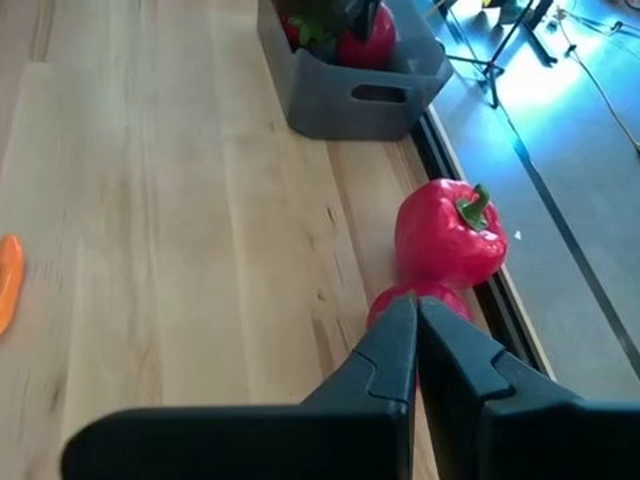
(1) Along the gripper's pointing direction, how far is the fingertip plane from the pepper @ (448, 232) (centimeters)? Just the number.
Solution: 16.8
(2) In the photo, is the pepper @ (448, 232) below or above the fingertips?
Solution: above
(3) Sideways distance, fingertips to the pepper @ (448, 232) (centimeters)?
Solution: right: 3.2
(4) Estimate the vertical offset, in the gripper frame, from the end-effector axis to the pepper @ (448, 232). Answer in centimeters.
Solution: down: 3.7
